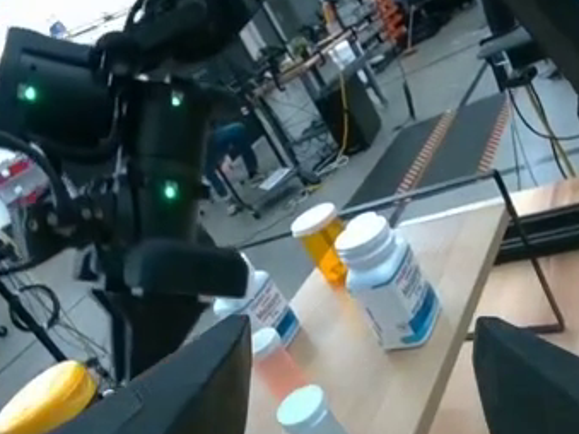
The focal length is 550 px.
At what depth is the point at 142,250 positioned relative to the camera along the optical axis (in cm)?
29.0

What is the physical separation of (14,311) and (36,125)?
3284 mm

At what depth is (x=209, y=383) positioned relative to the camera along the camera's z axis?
77 mm

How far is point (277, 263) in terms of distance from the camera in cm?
334.0

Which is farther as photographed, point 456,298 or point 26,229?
point 456,298

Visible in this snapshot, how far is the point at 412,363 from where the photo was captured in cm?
35.2

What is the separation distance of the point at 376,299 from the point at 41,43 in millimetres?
260

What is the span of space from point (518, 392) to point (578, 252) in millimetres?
590

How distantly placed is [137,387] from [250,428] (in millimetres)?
337

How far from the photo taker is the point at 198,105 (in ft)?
1.22

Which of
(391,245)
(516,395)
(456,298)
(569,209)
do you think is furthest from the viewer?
(569,209)

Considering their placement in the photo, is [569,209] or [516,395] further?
[569,209]

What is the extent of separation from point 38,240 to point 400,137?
12.943 ft

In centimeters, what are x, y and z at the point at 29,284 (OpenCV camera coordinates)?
(-159.0, 41.8, 344.1)

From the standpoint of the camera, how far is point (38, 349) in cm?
376.7

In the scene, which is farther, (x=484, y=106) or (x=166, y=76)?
(x=484, y=106)

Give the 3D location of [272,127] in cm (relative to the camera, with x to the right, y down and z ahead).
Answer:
(-12.8, -69.4, 437.0)

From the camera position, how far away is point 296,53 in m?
4.58

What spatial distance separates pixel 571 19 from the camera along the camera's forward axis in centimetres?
46.3

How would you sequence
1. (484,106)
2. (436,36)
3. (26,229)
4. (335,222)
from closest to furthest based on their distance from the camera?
(26,229) → (335,222) → (484,106) → (436,36)

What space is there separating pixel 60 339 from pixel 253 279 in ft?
12.00

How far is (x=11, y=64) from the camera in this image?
33.2 centimetres

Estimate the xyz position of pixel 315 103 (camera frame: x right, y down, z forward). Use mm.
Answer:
(201, -862, 4267)
